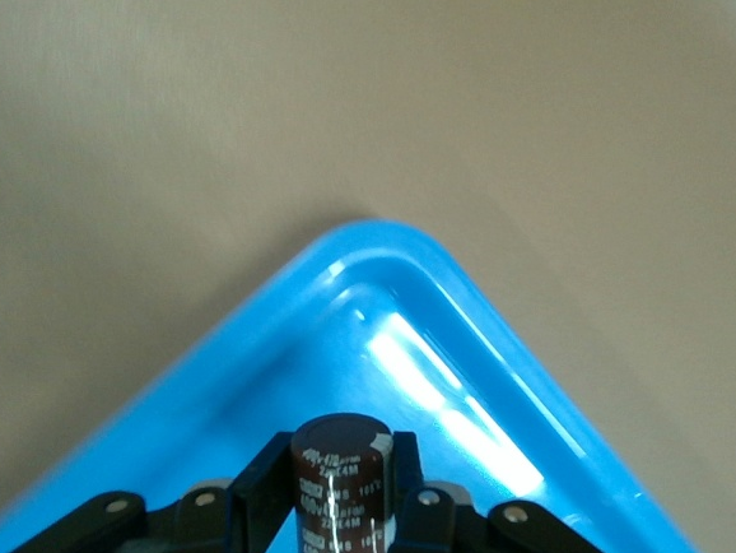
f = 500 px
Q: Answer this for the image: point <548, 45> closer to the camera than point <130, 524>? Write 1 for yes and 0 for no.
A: 0
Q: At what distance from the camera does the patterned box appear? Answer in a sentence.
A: I don't see any patterned box in this image.
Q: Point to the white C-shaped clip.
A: I can't answer that: there isn't a white C-shaped clip in the photo.
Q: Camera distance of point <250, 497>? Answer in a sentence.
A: The distance from the camera to point <250, 497> is 4.6 inches.
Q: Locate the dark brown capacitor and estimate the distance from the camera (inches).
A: <339, 489>, 5.1 inches
